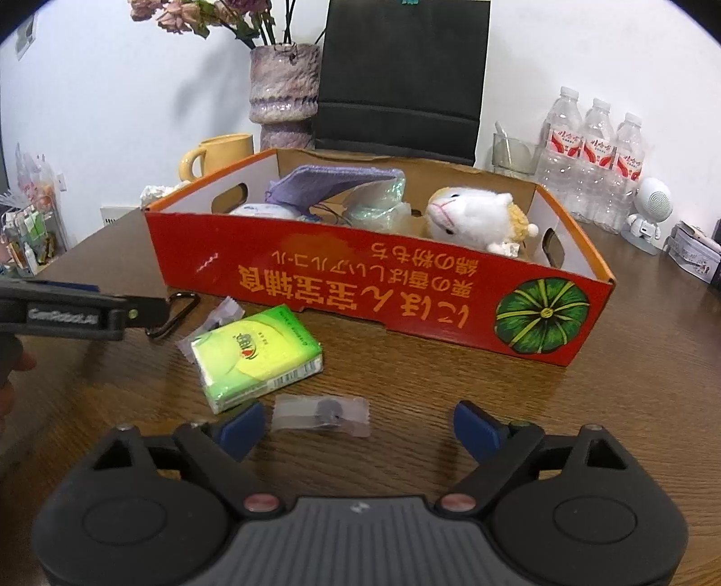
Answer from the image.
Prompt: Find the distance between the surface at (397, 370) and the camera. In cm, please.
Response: 19.5 centimeters

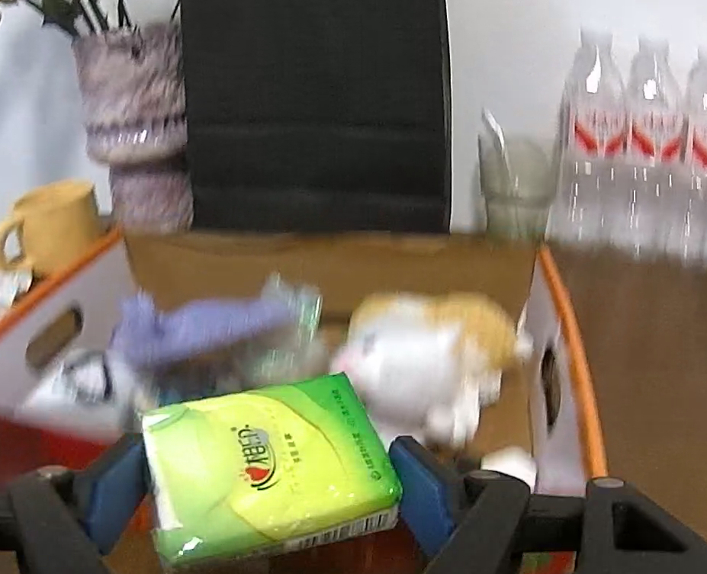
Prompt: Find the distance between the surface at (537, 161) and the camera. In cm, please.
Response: 56.1 centimeters

